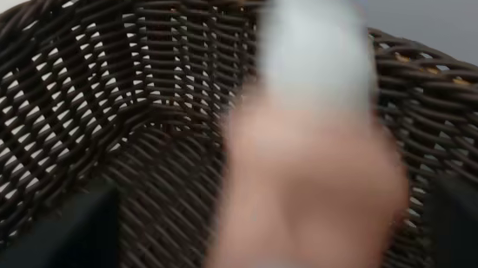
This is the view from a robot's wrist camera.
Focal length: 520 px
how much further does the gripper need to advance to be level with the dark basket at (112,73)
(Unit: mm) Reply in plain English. The along-axis distance from the fingertips to the dark basket works out to 198 millimetres.
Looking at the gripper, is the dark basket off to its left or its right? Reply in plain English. To reach the dark basket, the hand has to go left.
